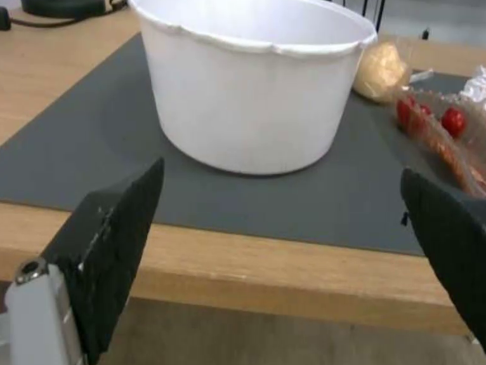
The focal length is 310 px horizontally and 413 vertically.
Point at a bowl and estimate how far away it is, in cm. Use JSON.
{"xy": [251, 75], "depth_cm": 22.0}
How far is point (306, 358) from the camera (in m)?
1.029
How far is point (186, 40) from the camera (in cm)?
21.6
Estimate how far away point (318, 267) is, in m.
0.214
